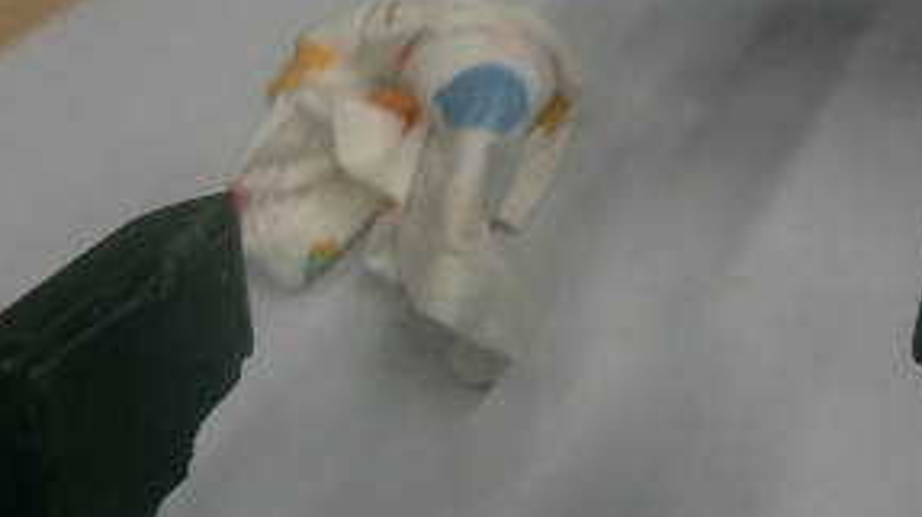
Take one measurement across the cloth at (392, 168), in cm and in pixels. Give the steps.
Real size: about 9.3 cm
Endpoints: (255, 133), (535, 205)
Apparent size = sqrt((535 - 255)^2 + (205 - 133)^2) = 289 px
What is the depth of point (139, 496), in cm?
6.7
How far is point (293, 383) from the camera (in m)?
0.204
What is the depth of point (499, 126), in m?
0.182
